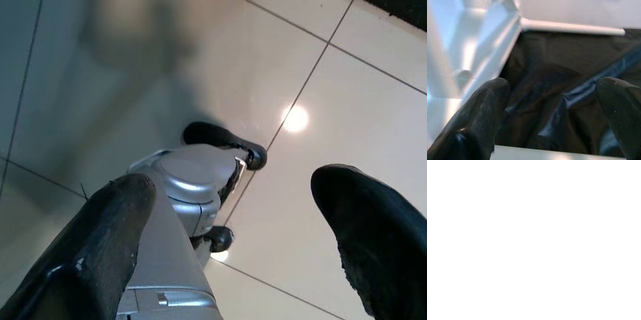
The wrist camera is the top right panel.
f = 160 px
Compare the depth of the low leg located at (562, 158) and the spot at pixel (459, 111); which is closer to the camera?
spot at pixel (459, 111)

Report the depth value at the spot at pixel (518, 67). [m]
0.379

Along the viewing direction, how far away is the spot at pixel (547, 152) (m)?
0.204

Based on this photo, what's the distance between the spot at pixel (632, 131) and the spot at pixel (459, 111) (m)?
0.074

From where this photo was taken, how far away is the spot at pixel (483, 151) (m)?
0.066

